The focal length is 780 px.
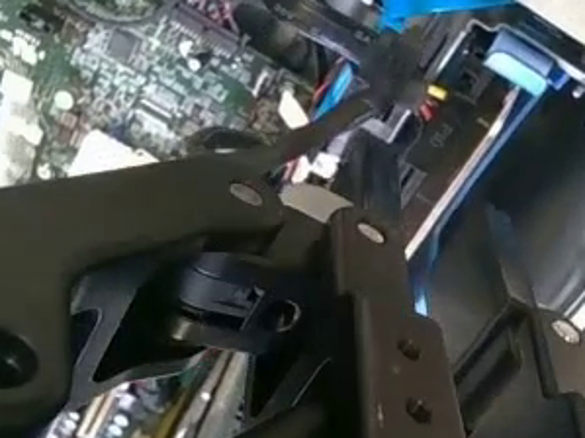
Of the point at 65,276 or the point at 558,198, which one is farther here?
the point at 558,198

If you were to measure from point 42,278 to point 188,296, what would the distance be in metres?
0.027

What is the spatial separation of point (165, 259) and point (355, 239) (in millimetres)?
29

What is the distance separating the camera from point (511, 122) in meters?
0.210

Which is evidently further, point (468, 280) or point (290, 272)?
point (468, 280)

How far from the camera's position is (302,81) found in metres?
0.345

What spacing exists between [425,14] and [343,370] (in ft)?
0.411

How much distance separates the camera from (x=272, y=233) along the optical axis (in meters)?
0.113

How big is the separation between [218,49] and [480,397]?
0.255 meters

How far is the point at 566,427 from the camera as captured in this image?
0.096 meters

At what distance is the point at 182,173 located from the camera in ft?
0.371

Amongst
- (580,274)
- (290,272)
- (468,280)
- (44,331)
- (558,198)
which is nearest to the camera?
(44,331)

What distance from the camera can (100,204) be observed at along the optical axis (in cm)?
9.9

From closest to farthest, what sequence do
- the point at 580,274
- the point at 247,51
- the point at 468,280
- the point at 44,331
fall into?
the point at 44,331, the point at 468,280, the point at 580,274, the point at 247,51

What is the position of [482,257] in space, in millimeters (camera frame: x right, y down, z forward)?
(35, 7, 141)

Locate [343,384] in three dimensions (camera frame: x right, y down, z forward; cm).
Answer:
(0.6, 1.9, 9.0)

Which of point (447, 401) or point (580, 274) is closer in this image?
point (447, 401)

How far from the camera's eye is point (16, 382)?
0.075 m

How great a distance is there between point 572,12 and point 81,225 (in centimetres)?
12.2

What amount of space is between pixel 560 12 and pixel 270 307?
0.102 meters

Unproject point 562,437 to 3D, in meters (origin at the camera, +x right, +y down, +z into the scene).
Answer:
(0.035, 0.028, 0.096)

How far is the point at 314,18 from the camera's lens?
15.6cm

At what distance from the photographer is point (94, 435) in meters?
0.455
